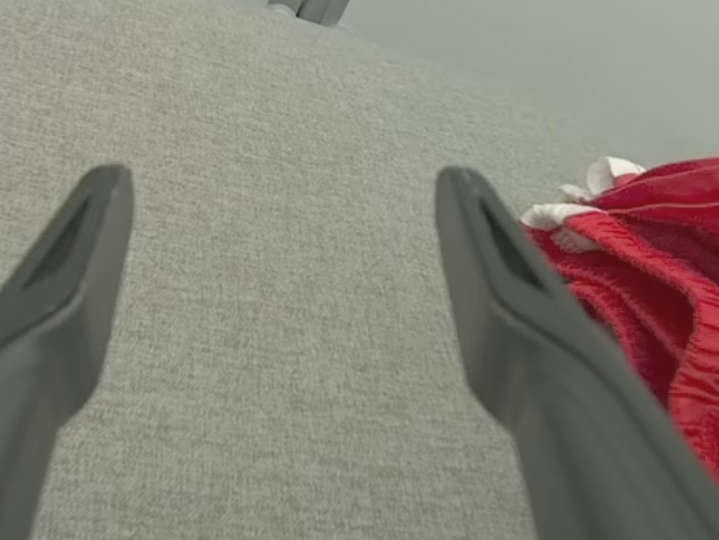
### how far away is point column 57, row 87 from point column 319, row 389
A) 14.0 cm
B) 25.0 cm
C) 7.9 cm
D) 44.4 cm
A

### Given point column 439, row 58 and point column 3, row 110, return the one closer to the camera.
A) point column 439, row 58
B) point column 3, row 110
B

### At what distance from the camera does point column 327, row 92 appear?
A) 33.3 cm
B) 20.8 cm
A

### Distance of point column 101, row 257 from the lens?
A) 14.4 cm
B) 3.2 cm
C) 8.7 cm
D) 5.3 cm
C

